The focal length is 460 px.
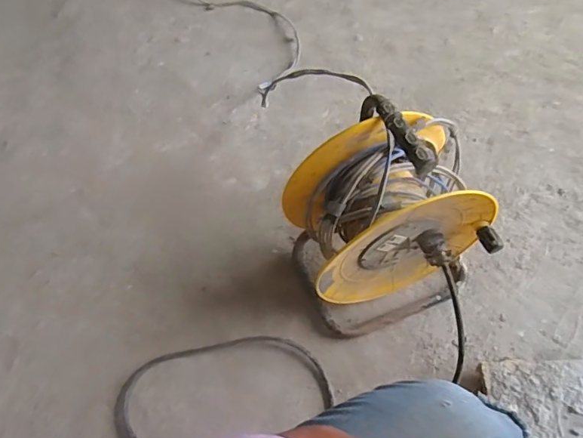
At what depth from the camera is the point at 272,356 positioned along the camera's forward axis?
742 millimetres

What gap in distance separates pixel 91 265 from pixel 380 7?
1.047 m

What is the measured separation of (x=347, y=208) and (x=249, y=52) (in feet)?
2.412

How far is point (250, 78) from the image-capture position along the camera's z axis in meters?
1.162

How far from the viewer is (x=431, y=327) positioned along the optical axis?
0.766 meters

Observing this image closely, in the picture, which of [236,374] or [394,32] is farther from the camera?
[394,32]

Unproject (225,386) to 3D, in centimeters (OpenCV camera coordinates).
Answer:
(-10.6, 26.6, 73.2)

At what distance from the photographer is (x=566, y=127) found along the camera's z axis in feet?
3.239

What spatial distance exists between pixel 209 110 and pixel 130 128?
7.35 inches

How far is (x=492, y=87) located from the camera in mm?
1088

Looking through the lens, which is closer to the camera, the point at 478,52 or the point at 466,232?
the point at 466,232

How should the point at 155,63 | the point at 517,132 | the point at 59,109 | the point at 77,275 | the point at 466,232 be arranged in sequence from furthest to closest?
1. the point at 155,63
2. the point at 59,109
3. the point at 517,132
4. the point at 77,275
5. the point at 466,232

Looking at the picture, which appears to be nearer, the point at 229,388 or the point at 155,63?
the point at 229,388

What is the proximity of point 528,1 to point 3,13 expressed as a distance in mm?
1575

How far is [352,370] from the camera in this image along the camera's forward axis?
28.45 inches

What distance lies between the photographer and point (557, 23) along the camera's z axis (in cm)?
122.2

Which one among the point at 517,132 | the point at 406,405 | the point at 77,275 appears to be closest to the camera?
the point at 406,405

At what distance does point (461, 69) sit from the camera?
1141 millimetres

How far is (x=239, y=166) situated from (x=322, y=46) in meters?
0.460

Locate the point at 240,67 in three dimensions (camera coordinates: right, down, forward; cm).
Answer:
(-13.4, -39.4, 118.6)

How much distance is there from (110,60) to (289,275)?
823mm

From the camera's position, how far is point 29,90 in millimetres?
1152

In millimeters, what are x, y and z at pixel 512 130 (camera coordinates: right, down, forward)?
(484, -194, 998)
